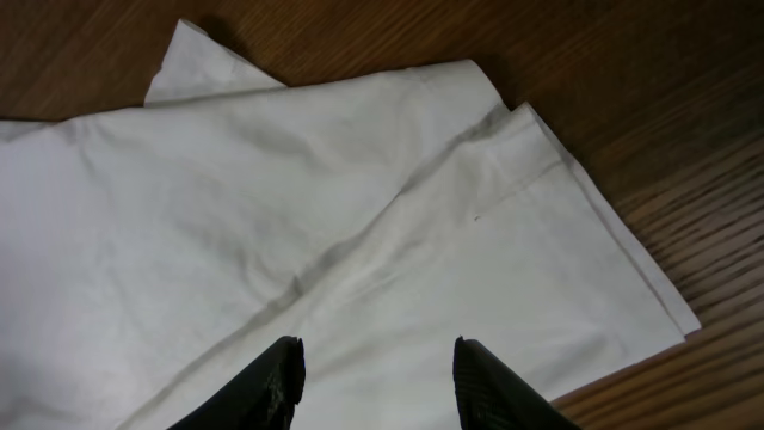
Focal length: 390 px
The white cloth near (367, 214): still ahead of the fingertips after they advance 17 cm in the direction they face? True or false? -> false
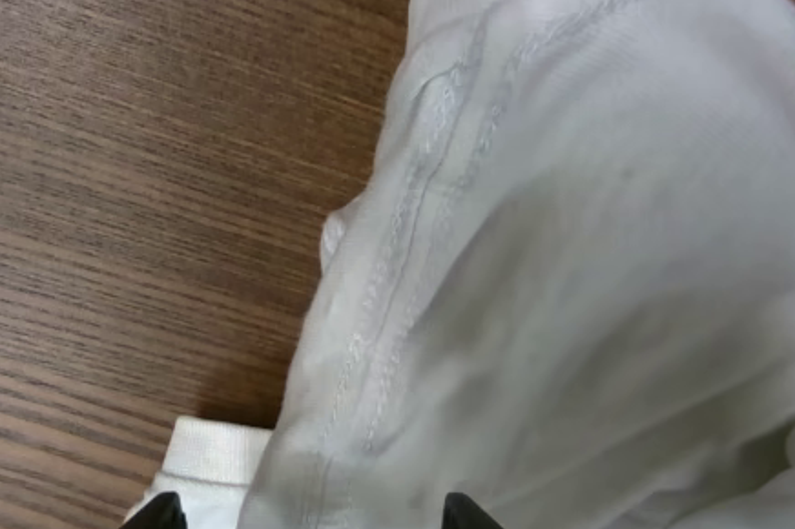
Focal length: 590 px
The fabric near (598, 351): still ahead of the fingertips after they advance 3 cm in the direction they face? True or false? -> true
